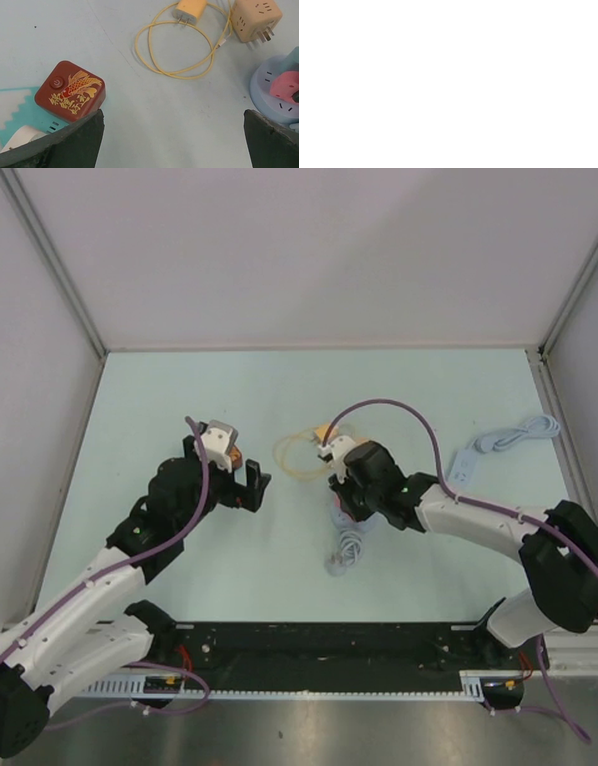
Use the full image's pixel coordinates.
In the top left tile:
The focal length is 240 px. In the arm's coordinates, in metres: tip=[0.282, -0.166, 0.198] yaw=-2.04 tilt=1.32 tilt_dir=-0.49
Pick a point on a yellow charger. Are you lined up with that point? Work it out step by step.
Yellow charger: pixel (190, 5)
Spot straight below the gripper: (165, 160)
Error right in the image ≈ 0.038 m
Error up in the image ≈ 0.238 m
Image right, in the arm's axes = (cos(yaw), sin(yaw)) = (cos(-2.04), sin(-2.04)) = (-0.452, -0.892)
Image up, in the arm's axes = (-sin(yaw), cos(yaw)) = (0.892, -0.452)
Move = error right × image right + error up × image up = 0.038 × (-0.452, -0.892) + 0.238 × (0.892, -0.452) = (0.195, -0.141) m
Target = tip + move = (0.282, -0.166) + (0.195, -0.141) = (0.477, -0.307) m
Distance to move = √(0.195² + (-0.141)²) = 0.241 m
Lined up (within 0.02 m)? 0.241 ≥ 0.02, so no
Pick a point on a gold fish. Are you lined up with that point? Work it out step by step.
Gold fish: pixel (71, 90)
Spot straight below the gripper: (165, 160)
Error right in the image ≈ -0.102 m
Error up in the image ≈ 0.058 m
Image right, in the arm's axes = (cos(yaw), sin(yaw)) = (cos(-2.04), sin(-2.04)) = (-0.452, -0.892)
Image up, in the arm's axes = (-sin(yaw), cos(yaw)) = (0.892, -0.452)
Move = error right × image right + error up × image up = -0.102 × (-0.452, -0.892) + 0.058 × (0.892, -0.452) = (0.098, 0.065) m
Target = tip + move = (0.282, -0.166) + (0.098, 0.065) = (0.380, -0.101) m
Distance to move = √(0.098² + 0.065²) = 0.118 m
Lined up (within 0.02 m)? 0.118 ≥ 0.02, so no
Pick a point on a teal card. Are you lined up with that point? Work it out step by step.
Teal card: pixel (5, 111)
Spot straight below the gripper: (165, 160)
Error right in the image ≈ -0.222 m
Error up in the image ≈ 0.064 m
Image right, in the arm's axes = (cos(yaw), sin(yaw)) = (cos(-2.04), sin(-2.04)) = (-0.452, -0.892)
Image up, in the arm's axes = (-sin(yaw), cos(yaw)) = (0.892, -0.452)
Move = error right × image right + error up × image up = -0.222 × (-0.452, -0.892) + 0.064 × (0.892, -0.452) = (0.157, 0.169) m
Target = tip + move = (0.282, -0.166) + (0.157, 0.169) = (0.439, 0.003) m
Distance to move = √(0.157² + 0.169²) = 0.231 m
Lined up (within 0.02 m)? 0.231 ≥ 0.02, so no
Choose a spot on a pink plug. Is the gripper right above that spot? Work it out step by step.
Pink plug: pixel (287, 86)
Spot straight below the gripper: (165, 160)
Error right in the image ≈ 0.146 m
Error up in the image ≈ 0.075 m
Image right, in the arm's axes = (cos(yaw), sin(yaw)) = (cos(-2.04), sin(-2.04)) = (-0.452, -0.892)
Image up, in the arm's axes = (-sin(yaw), cos(yaw)) = (0.892, -0.452)
Move = error right × image right + error up × image up = 0.146 × (-0.452, -0.892) + 0.075 × (0.892, -0.452) = (0.001, -0.164) m
Target = tip + move = (0.282, -0.166) + (0.001, -0.164) = (0.283, -0.330) m
Distance to move = √(0.001² + (-0.164)²) = 0.164 m
Lined up (within 0.02 m)? 0.164 ≥ 0.02, so no
